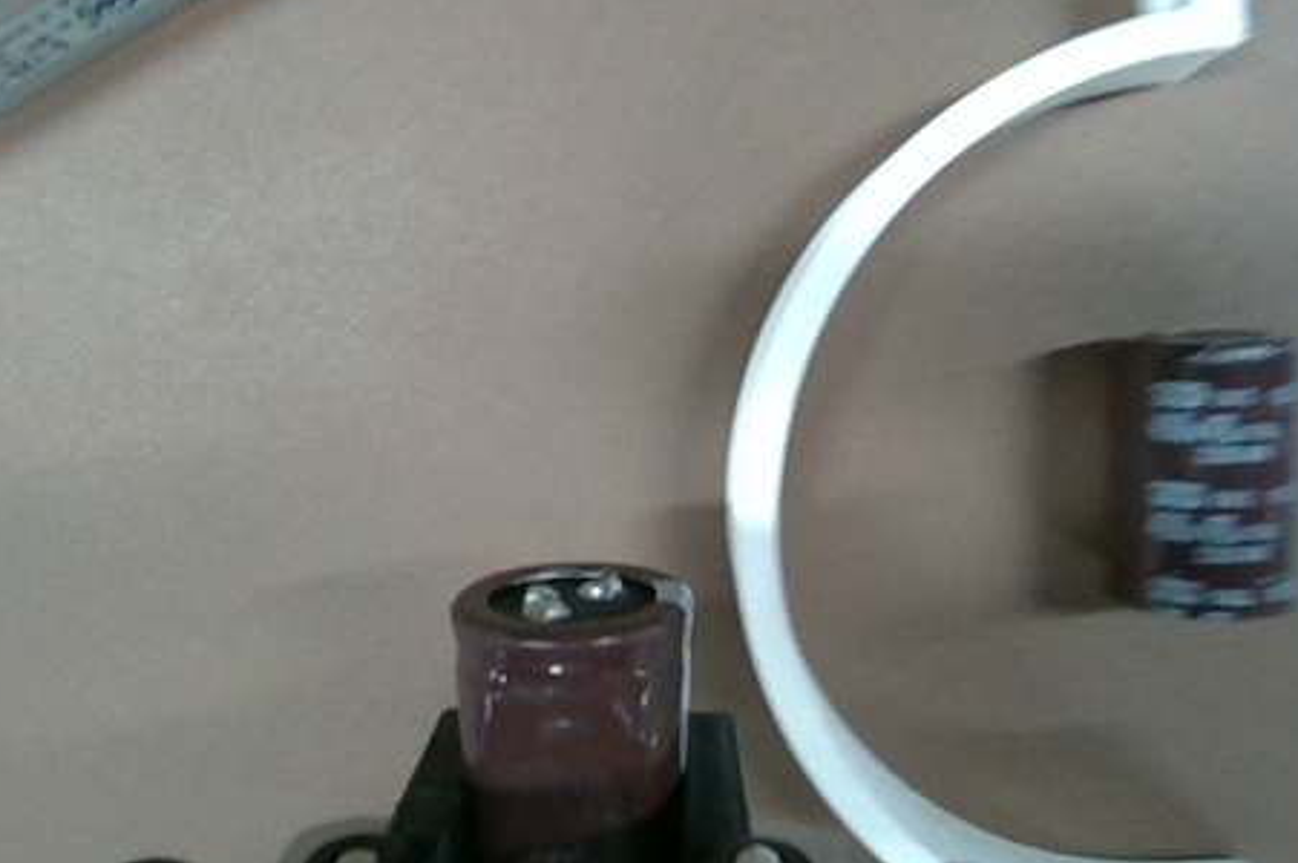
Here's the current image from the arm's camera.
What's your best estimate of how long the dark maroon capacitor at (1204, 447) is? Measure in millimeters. 46 millimeters.
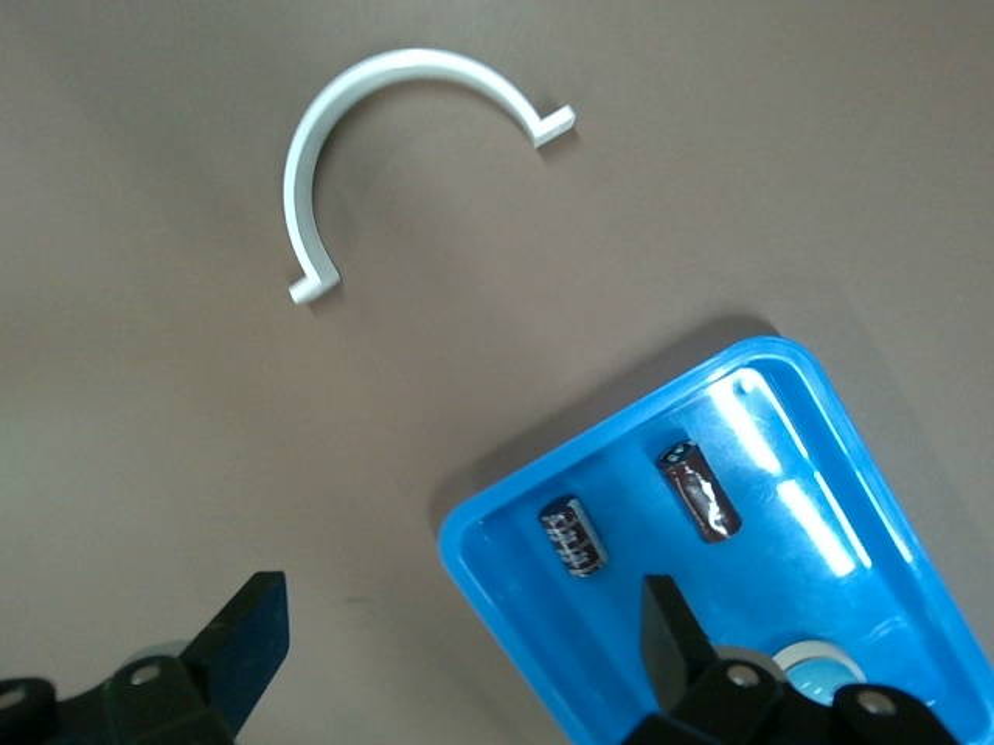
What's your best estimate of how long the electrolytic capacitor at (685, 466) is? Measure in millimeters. 65 millimeters.
